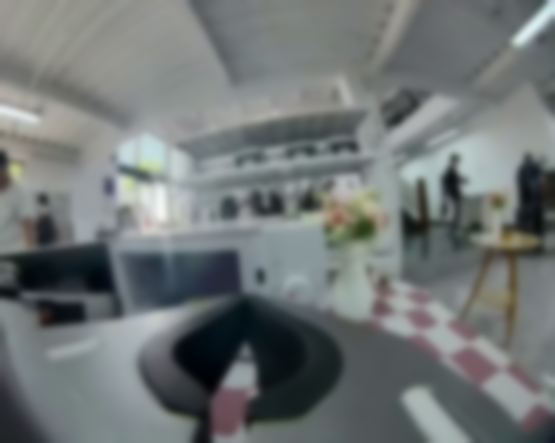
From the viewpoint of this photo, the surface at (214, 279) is 25.9 cm away.
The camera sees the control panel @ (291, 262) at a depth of 20.4 cm.
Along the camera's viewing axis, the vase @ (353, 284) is 34.6 cm out.
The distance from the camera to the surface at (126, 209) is 322.6 cm.
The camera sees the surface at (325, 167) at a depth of 142.9 cm.
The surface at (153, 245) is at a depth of 24.0 cm.
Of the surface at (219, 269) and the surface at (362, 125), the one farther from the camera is the surface at (362, 125).
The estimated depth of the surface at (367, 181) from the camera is 167.4 cm.
